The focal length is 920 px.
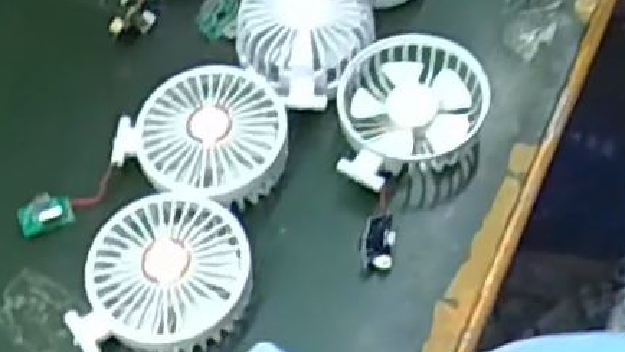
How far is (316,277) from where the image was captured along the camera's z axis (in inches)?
20.71

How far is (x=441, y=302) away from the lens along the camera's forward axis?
512 millimetres

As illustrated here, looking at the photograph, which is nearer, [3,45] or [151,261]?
[151,261]

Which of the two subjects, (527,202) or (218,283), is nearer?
(218,283)

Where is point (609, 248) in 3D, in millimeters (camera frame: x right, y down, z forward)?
(364, 89, 1121)

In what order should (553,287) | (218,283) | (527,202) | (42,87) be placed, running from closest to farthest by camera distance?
(218,283) → (527,202) → (42,87) → (553,287)

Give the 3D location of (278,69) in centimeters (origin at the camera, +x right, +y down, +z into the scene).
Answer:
(-2.0, -6.4, 56.1)

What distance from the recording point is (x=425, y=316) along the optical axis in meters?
0.51

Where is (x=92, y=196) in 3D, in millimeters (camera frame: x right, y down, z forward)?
(-134, 13, 565)

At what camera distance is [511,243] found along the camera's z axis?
1.724ft

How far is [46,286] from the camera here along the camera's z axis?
538mm

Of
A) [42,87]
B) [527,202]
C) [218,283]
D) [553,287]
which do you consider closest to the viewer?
[218,283]

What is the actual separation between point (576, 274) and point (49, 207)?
0.78 metres

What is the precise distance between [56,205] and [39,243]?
0.03 meters

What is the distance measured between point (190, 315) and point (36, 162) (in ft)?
0.55

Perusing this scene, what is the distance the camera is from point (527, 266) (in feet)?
3.81

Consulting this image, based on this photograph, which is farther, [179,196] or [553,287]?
[553,287]

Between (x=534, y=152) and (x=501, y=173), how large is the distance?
0.03 m

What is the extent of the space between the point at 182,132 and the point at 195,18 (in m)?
0.12

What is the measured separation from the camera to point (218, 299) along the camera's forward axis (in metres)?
0.48

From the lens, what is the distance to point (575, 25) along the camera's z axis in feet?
1.94

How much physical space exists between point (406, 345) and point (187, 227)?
13.6 centimetres

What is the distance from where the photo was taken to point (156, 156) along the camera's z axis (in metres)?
0.53
